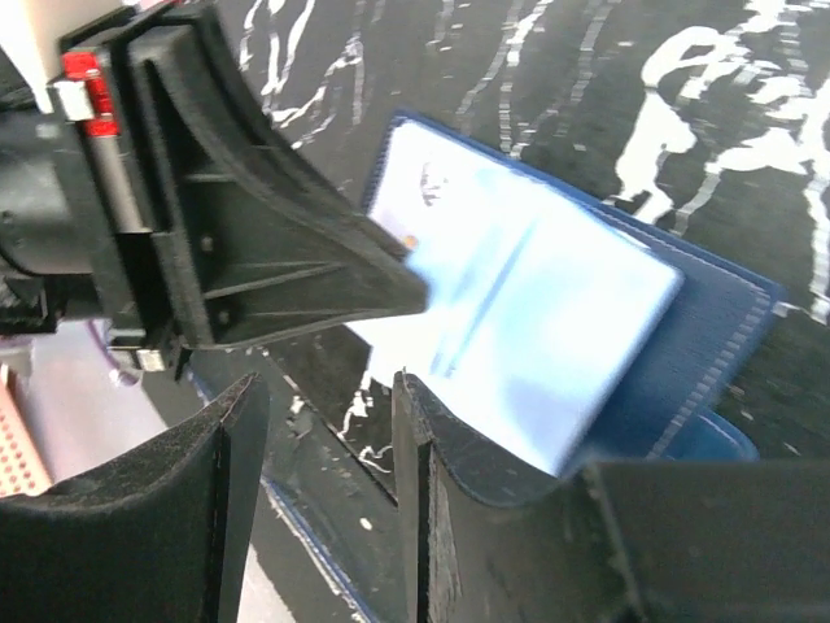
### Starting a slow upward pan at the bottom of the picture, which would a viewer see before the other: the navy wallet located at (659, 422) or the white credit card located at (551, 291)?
the navy wallet

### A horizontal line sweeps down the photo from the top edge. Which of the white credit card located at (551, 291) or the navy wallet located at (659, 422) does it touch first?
the white credit card

